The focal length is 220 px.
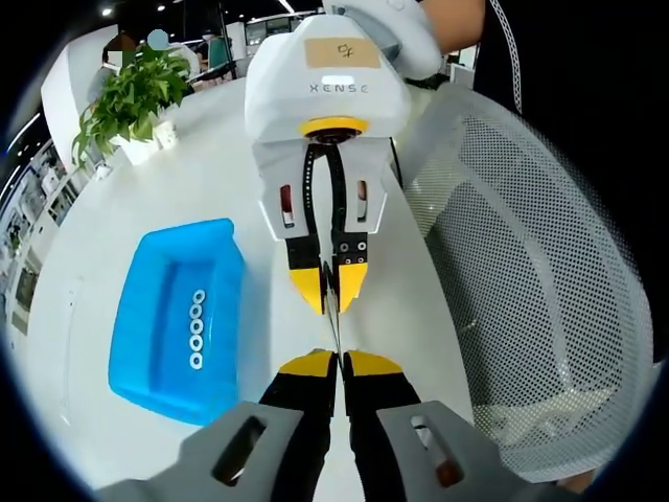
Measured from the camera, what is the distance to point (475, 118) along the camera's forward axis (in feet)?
0.633

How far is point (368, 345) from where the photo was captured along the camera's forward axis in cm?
16.6

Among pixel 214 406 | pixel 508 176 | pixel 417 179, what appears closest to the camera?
pixel 214 406

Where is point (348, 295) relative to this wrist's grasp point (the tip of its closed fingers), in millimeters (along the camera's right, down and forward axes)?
(4, -27, 42)

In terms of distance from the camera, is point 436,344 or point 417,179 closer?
point 436,344

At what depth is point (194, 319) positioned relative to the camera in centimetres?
16.9

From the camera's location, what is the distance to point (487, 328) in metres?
0.166

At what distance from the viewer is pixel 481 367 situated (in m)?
0.156

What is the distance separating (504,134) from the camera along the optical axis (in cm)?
16.3

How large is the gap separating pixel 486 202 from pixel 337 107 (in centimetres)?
21.0

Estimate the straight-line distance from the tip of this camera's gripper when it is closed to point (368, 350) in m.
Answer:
0.056

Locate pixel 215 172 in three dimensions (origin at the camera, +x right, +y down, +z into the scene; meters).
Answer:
(-0.208, -0.136, 0.316)

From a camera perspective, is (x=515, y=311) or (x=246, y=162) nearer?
(x=515, y=311)

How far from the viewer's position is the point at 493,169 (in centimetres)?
18.5

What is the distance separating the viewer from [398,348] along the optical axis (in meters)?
0.164

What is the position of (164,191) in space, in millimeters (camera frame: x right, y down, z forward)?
(-313, -108, 296)

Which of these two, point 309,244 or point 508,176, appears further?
point 508,176

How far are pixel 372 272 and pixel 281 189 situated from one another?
0.389ft

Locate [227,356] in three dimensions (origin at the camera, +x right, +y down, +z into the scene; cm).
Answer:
(-8.5, 8.0, 14.0)

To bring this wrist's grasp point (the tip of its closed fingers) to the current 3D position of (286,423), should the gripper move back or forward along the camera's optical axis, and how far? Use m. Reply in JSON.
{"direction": "back", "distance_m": 0.068}

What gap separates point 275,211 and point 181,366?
166mm

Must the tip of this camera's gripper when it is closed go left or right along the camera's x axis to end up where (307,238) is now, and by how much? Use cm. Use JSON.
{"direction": "left", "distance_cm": 2.3}

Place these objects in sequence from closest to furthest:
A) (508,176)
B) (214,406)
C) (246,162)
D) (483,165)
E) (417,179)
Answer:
(214,406), (508,176), (483,165), (417,179), (246,162)

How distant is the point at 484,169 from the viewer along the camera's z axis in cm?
19.8

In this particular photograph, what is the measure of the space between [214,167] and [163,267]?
21.3 centimetres

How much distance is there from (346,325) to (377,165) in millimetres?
126

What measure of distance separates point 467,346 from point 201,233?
0.281 m
